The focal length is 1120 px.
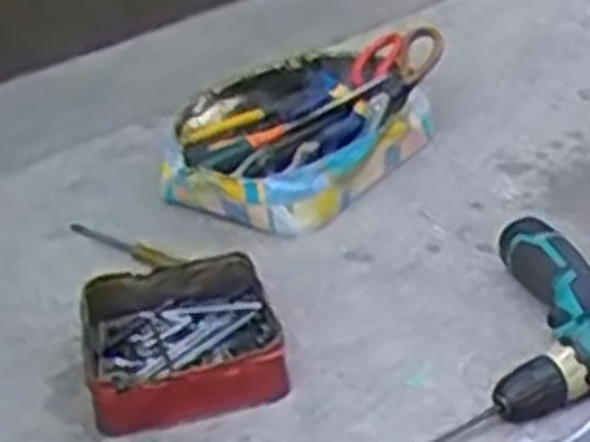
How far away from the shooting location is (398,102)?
116.4 centimetres

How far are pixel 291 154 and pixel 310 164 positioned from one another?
3.4 cm

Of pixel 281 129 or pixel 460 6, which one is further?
pixel 460 6

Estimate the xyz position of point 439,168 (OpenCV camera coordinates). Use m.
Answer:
(0.149, -0.055, 1.152)

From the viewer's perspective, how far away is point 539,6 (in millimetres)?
1504

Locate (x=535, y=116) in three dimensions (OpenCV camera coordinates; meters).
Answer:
(0.268, -0.117, 1.237)

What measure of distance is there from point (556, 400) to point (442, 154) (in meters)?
0.397

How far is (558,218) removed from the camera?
106.4 centimetres

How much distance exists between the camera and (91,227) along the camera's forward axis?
1.147 m

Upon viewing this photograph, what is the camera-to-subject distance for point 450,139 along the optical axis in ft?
3.895

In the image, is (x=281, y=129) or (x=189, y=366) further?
(x=281, y=129)

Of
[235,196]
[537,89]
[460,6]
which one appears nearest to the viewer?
[235,196]

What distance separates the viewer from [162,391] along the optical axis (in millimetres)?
846

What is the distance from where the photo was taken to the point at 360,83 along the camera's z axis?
1185 mm

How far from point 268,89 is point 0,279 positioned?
0.355 metres

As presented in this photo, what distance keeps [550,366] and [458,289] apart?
165 mm

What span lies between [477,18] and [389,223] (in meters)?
0.487

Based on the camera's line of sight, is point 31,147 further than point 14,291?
Yes

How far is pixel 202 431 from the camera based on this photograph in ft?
2.818

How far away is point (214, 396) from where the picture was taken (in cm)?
85.6

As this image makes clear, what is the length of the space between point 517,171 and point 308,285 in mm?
289

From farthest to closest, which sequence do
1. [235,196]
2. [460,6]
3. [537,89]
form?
1. [460,6]
2. [537,89]
3. [235,196]

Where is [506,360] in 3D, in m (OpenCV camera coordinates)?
(0.171, 0.113, 0.892)
